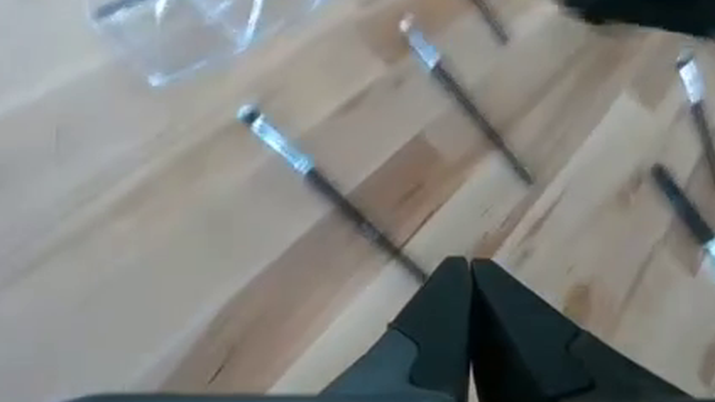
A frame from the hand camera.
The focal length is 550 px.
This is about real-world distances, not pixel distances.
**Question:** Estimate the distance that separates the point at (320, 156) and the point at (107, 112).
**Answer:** 11.0 cm

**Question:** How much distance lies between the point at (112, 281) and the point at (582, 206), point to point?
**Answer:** 29.1 cm

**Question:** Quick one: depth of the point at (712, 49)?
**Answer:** 50.4 cm

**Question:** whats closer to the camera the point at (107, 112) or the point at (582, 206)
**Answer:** the point at (107, 112)

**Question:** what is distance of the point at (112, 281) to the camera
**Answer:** 26.3 cm

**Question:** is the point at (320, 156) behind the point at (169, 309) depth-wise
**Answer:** yep

